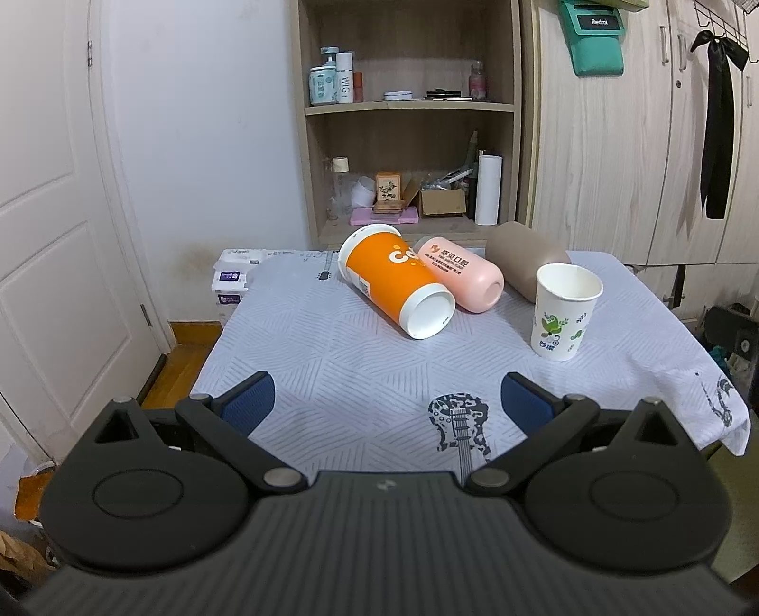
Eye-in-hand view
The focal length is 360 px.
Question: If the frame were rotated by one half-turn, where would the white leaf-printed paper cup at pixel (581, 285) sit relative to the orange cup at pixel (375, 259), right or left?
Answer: Left.

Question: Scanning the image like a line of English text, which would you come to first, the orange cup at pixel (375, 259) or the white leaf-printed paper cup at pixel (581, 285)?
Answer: The orange cup.

